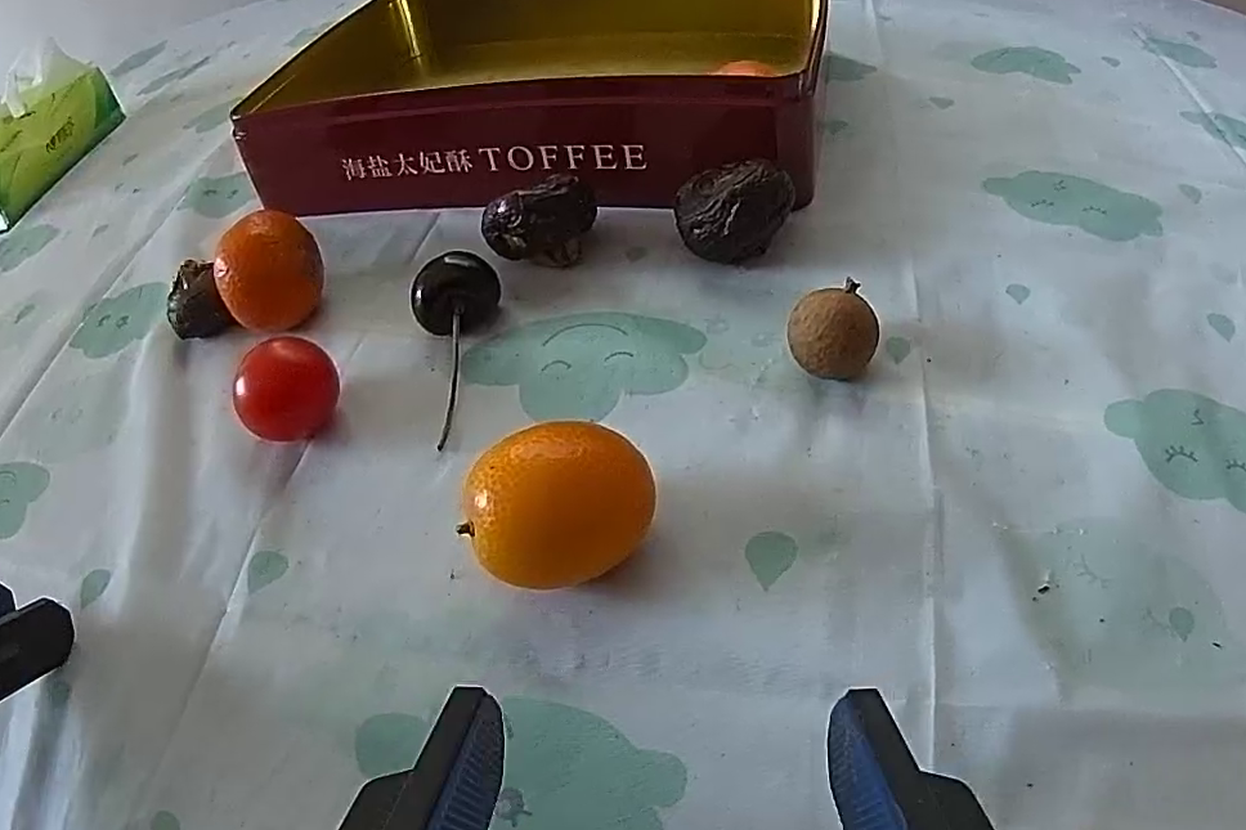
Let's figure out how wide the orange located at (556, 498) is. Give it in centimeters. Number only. 4.0
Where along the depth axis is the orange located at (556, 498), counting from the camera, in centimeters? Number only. 15.8
